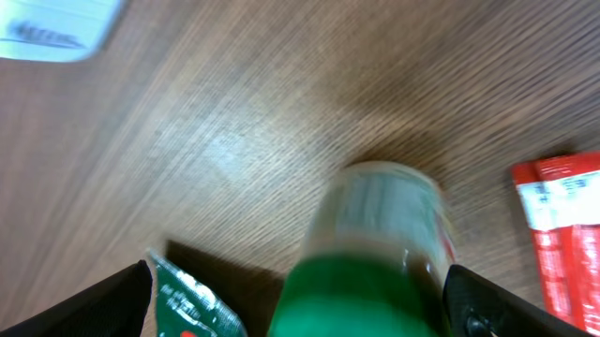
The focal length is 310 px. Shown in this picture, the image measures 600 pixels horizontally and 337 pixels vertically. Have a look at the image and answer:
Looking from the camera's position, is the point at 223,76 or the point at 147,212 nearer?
the point at 223,76

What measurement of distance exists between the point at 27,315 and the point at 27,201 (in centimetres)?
18.4

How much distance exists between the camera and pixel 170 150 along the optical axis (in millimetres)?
209

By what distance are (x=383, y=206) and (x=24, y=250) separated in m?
0.371

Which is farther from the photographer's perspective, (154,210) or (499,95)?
(154,210)

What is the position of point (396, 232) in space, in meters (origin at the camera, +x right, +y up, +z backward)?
(0.038, -0.025, -0.115)

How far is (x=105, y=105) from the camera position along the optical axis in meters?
0.210

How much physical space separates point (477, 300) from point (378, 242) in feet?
0.122

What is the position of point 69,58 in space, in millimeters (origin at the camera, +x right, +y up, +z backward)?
(-135, 65, -178)

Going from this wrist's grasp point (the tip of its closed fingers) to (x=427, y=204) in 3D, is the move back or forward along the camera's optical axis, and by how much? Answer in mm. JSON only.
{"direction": "forward", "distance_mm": 52}

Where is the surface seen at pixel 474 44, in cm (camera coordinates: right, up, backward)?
(8.1, 5.6, -13.7)

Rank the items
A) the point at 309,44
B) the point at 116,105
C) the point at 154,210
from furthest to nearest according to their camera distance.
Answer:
the point at 154,210 > the point at 116,105 > the point at 309,44

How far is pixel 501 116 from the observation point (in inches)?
5.69

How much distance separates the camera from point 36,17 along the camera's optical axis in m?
0.143

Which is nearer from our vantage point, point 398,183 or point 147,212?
point 398,183

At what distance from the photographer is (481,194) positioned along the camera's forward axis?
0.161m

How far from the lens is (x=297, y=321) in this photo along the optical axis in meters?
0.091

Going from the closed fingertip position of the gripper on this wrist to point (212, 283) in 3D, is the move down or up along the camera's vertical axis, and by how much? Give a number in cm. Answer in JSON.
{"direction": "down", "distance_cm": 5.9}

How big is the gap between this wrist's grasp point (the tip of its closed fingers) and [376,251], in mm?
30

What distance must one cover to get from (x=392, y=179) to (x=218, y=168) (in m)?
0.112

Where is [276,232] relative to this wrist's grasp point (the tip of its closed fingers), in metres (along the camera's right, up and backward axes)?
(-0.014, -0.010, -0.114)

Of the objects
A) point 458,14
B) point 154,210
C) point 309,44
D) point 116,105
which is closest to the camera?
point 458,14

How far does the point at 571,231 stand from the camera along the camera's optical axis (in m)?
0.144

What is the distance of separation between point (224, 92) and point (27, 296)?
1.194 ft

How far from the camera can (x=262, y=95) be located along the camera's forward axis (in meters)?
0.175

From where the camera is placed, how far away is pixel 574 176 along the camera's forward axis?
5.37 inches

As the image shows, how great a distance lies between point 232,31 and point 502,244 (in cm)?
19.0
